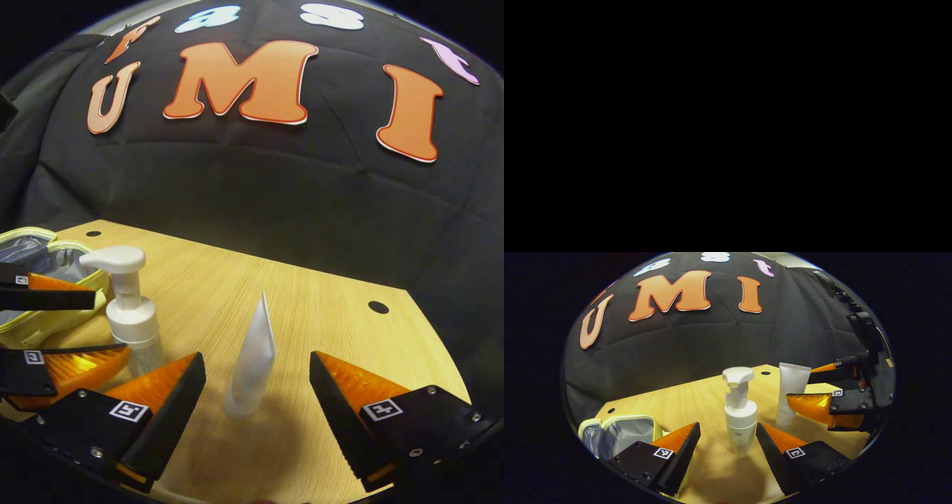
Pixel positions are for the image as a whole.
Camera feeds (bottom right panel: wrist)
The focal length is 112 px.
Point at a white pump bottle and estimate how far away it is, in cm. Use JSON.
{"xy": [740, 412], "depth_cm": 13.0}
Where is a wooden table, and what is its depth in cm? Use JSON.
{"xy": [699, 399], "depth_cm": 42.2}
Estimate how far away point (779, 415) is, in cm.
21.7
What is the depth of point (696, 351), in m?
0.51
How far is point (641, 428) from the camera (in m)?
0.22
